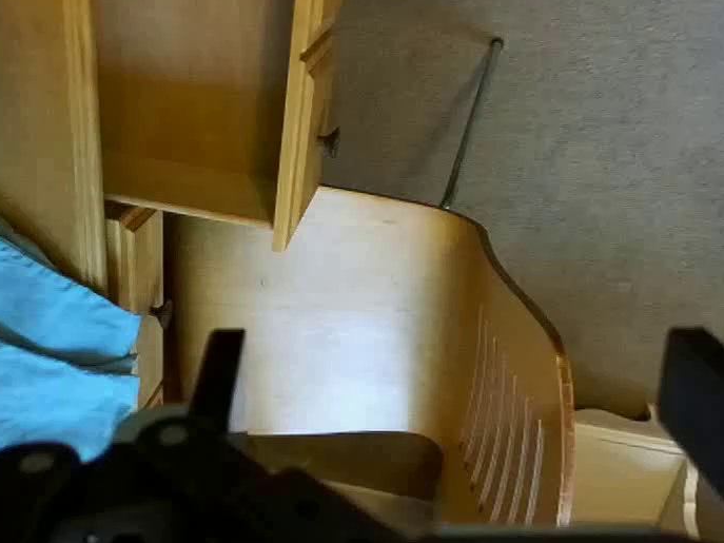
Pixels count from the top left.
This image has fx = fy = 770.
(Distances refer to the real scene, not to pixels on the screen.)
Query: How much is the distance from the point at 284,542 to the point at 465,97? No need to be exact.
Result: Estimated: 135 cm.
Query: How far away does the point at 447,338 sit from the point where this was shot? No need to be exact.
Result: Somewhere near 110 cm.
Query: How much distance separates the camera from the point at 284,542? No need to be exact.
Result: It's about 9 cm away.
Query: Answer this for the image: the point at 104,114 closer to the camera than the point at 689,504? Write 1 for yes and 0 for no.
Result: 1
